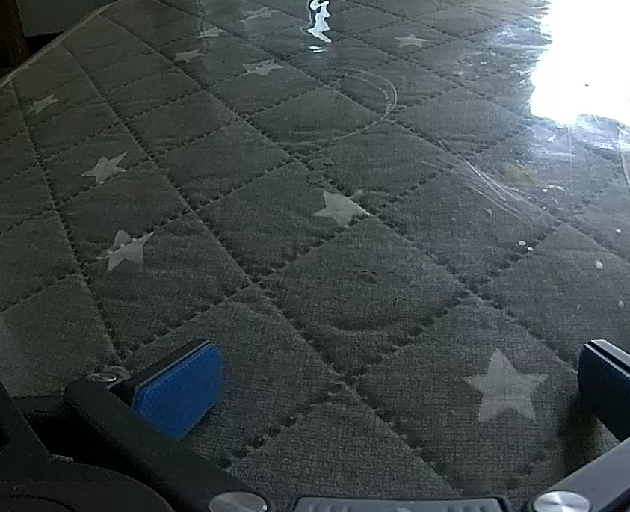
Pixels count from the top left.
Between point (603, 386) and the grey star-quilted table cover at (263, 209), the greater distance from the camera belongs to the grey star-quilted table cover at (263, 209).
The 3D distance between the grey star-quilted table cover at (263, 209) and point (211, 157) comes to 0.054 m.
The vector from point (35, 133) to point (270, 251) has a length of 0.204 m.
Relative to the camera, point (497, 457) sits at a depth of 0.135 m.
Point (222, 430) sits 0.153 m from the camera.
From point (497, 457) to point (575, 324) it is 0.056 m.
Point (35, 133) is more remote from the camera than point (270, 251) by 0.104 m.
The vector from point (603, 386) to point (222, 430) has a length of 0.103 m.
